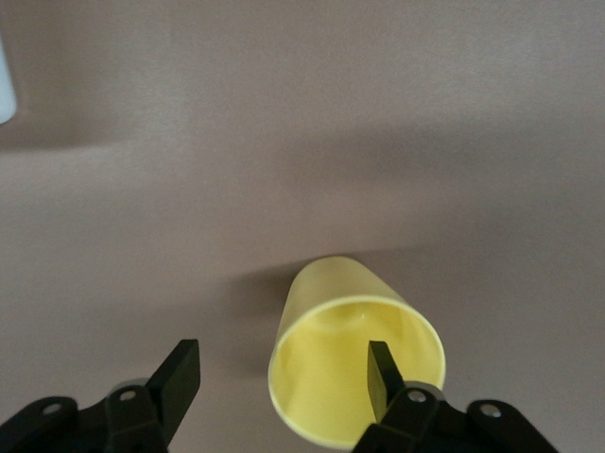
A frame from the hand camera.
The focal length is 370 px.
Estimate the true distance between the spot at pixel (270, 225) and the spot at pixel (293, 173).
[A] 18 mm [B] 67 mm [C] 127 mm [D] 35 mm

D

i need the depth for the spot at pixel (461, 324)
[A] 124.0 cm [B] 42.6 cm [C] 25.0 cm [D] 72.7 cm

C

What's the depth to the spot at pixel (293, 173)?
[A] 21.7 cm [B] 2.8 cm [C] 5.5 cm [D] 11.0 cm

A

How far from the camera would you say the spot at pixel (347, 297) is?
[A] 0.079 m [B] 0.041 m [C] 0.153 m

C

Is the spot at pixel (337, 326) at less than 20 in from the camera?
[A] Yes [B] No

A

